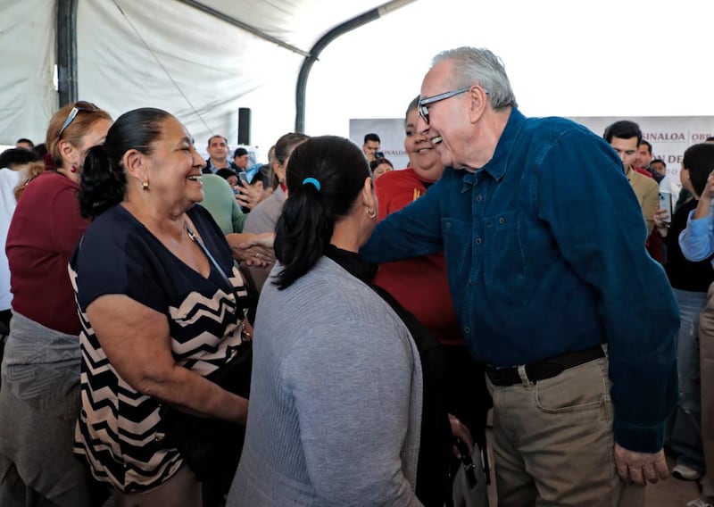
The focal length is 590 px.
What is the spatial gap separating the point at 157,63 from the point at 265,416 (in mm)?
7440

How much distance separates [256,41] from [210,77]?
5.18 feet

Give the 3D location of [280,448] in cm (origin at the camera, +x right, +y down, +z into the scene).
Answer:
(-16, 40, 120)

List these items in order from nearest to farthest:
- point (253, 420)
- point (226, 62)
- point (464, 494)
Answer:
point (253, 420)
point (464, 494)
point (226, 62)

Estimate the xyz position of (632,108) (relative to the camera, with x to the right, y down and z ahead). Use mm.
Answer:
(5162, -2719, 10984)

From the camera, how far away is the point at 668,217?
11.9 feet

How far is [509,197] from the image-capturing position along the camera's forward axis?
1478 millimetres

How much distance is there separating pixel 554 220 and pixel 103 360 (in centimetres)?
125

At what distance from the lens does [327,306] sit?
3.69 feet

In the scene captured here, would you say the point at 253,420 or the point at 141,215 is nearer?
the point at 253,420

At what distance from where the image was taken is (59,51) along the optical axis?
590 centimetres

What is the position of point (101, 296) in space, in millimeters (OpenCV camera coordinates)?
(-637, 108, 1459)

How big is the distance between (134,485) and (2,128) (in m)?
5.01

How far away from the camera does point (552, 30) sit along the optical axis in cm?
1104

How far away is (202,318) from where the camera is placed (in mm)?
1640

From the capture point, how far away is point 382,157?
7180 mm

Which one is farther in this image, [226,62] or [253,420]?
[226,62]

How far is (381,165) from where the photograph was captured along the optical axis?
631cm

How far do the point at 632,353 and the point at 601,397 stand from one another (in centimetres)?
18

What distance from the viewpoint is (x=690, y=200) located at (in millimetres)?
3266

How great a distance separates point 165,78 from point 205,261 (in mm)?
6809

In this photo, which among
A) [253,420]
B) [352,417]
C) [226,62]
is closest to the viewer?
[352,417]
